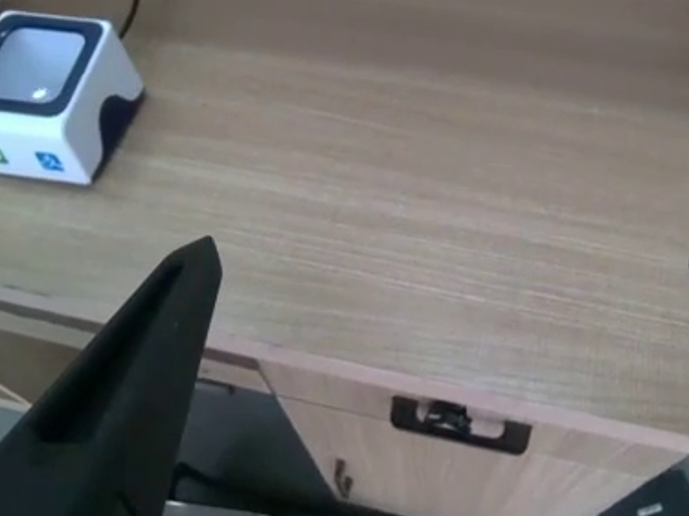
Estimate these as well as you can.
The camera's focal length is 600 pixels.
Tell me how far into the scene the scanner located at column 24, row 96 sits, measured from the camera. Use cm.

~46.0 cm

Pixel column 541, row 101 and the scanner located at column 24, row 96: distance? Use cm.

~39.9 cm

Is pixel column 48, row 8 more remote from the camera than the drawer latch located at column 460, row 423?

yes

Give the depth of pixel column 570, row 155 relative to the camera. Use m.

~0.465 m

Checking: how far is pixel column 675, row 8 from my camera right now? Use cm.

~55.9 cm

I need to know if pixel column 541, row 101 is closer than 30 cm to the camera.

no

